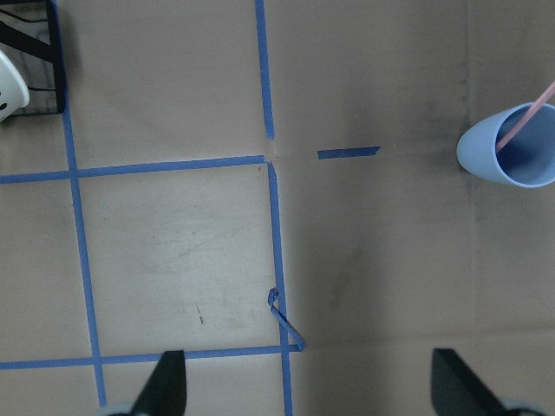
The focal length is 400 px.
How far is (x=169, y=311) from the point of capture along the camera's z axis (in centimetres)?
50.4

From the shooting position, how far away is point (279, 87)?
46.9 cm

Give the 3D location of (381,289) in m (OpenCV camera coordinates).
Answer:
(0.123, 0.101, 0.496)

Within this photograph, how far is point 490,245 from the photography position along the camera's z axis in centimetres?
48.7

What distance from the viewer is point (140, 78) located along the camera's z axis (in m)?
0.47

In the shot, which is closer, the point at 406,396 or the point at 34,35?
the point at 34,35

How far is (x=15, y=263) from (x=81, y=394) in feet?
0.62

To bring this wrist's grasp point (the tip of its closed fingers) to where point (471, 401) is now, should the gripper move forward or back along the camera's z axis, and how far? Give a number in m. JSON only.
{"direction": "back", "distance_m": 0.046}

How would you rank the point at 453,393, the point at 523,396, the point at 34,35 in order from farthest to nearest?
the point at 523,396, the point at 34,35, the point at 453,393

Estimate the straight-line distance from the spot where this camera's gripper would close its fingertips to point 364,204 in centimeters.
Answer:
34.1

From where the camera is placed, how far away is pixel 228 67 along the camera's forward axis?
46.8cm

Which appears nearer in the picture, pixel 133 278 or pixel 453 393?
pixel 453 393

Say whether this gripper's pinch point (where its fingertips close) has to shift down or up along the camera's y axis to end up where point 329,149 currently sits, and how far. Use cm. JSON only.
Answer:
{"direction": "up", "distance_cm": 12.7}

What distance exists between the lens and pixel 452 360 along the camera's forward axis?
133 mm

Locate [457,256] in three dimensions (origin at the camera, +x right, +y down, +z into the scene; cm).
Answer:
(21.5, 5.9, 48.9)

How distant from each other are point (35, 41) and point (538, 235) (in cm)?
61.5

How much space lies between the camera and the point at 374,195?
482 mm

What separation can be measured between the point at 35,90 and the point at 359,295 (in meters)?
0.46

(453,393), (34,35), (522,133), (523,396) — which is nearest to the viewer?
(453,393)

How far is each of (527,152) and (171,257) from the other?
1.391 feet

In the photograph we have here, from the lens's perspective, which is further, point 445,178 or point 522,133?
point 445,178

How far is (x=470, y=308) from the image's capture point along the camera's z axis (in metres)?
0.50

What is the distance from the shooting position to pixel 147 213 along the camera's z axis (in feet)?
1.61

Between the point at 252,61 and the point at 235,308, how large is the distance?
0.983 ft

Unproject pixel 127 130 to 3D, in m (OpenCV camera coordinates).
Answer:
(-0.183, -0.092, 0.478)

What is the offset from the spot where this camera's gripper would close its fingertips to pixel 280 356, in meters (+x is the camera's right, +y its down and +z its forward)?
(-0.013, 0.131, 0.348)

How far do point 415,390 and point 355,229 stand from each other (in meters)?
0.22
